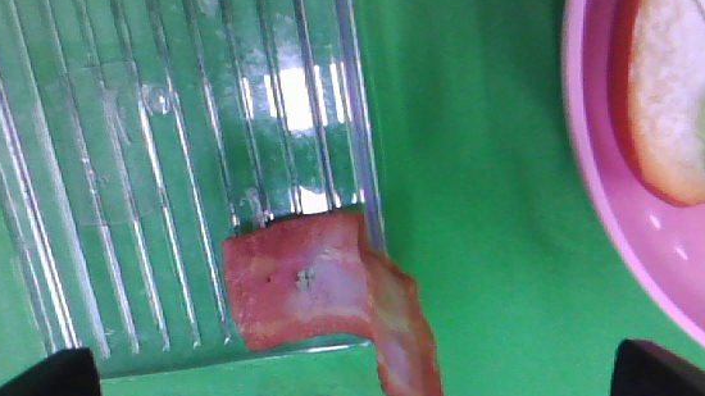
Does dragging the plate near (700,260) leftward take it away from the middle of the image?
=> no
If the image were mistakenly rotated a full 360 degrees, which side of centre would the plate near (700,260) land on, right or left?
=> right
